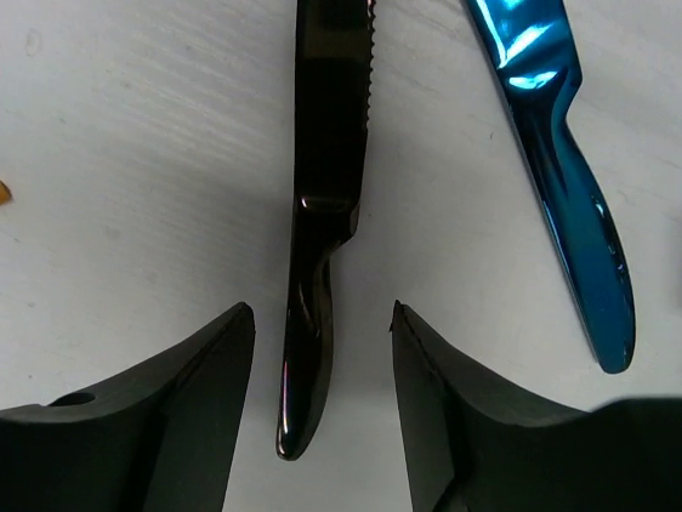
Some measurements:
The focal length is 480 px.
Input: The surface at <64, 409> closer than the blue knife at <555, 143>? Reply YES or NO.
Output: YES
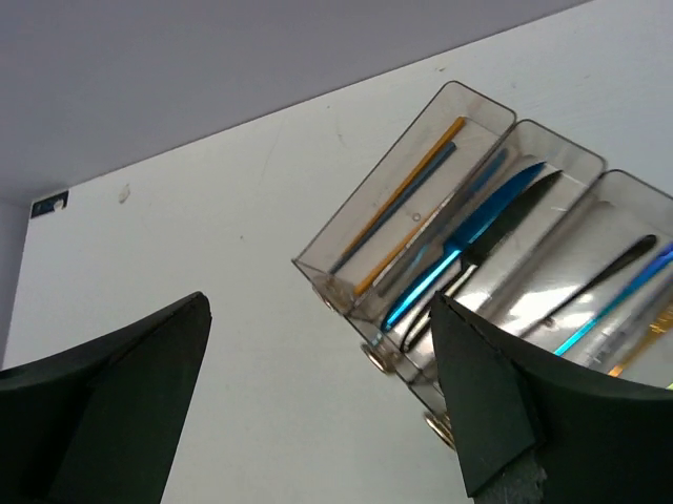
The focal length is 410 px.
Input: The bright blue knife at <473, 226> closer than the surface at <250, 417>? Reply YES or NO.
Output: YES
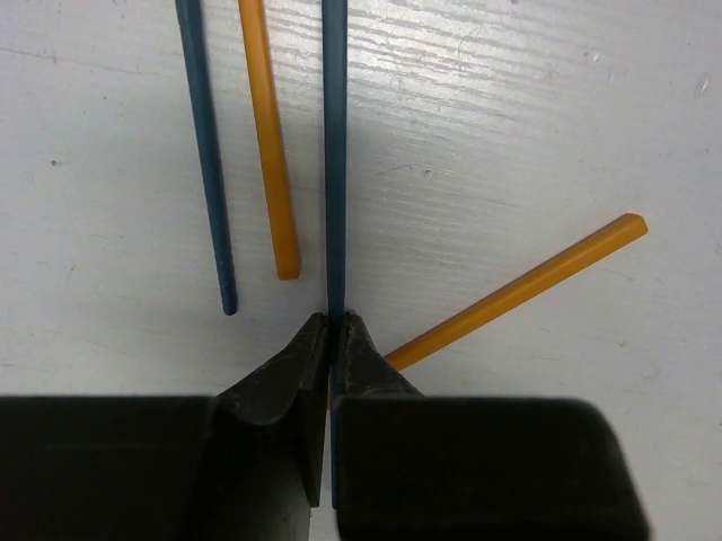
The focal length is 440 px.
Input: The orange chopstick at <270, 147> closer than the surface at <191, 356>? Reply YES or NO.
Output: YES
